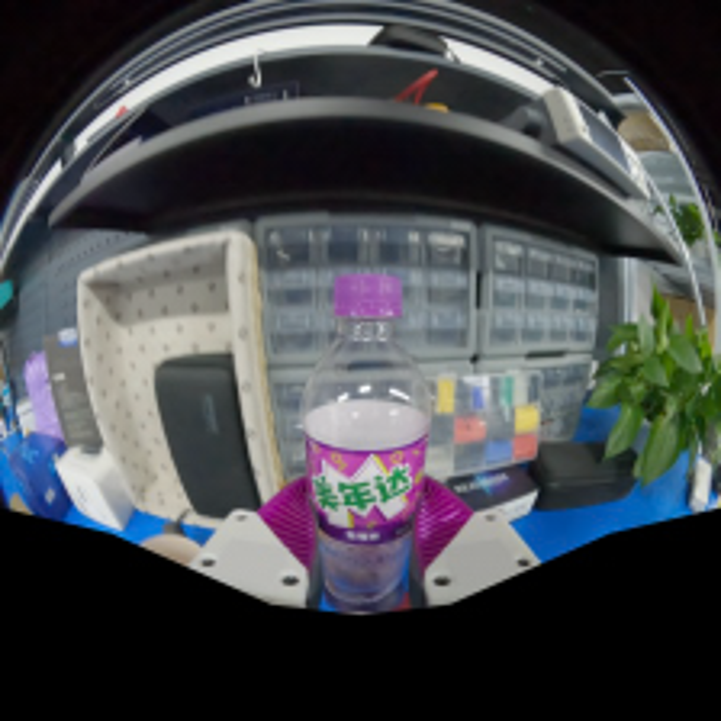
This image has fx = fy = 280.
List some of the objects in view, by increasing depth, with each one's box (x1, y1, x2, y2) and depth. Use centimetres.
1. black case: [154, 354, 261, 518], 24.1 cm
2. clear plastic drawer cabinet: [254, 212, 476, 367], 30.9 cm
3. colorful block: [454, 415, 486, 444], 33.0 cm
4. colorful block: [435, 377, 457, 415], 33.0 cm
5. colorful block: [486, 441, 512, 467], 33.3 cm
6. colorful block: [512, 435, 538, 460], 33.8 cm
7. colorful block: [515, 406, 541, 435], 34.0 cm
8. clear plastic drawer cabinet: [476, 225, 599, 357], 35.2 cm
9. clear plastic drawer cabinet: [476, 354, 592, 441], 40.0 cm

